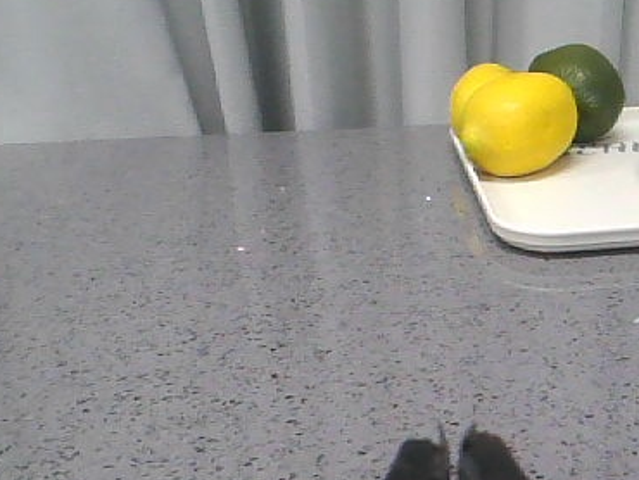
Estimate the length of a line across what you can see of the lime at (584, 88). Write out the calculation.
Actual size ≈ 6.8 cm
Opposite edges: (558, 46), (609, 128)
Size in pixels = √((609 - 558)² + (128 - 46)²) = 97 px
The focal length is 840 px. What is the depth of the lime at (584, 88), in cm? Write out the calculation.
Depth = focal length · actual size / size in pixels = 840 · 6.8 / 97 = 58.9 cm
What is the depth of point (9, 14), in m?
0.646
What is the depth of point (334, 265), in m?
0.419
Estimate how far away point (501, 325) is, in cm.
34.7
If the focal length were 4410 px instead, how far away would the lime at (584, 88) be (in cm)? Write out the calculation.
Depth = focal length · actual size / size in pixels = 4410 · 6.8 / 97 = 309.2 cm
